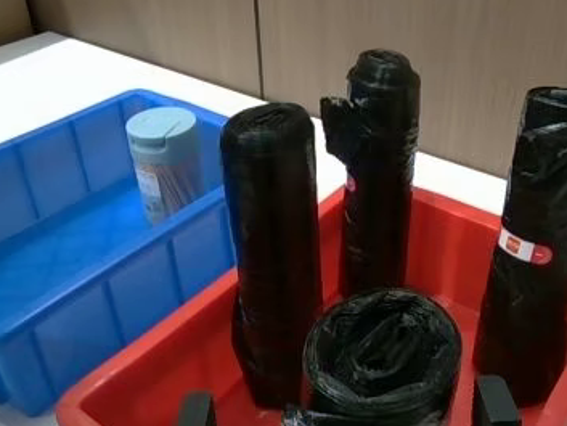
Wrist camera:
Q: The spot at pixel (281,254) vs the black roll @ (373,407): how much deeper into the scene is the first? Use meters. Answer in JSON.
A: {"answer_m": 0.140}
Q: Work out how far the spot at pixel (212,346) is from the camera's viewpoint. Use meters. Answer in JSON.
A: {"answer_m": 0.332}
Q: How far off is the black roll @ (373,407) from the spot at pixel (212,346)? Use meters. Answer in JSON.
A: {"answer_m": 0.193}
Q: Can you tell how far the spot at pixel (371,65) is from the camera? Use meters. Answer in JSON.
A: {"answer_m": 0.331}
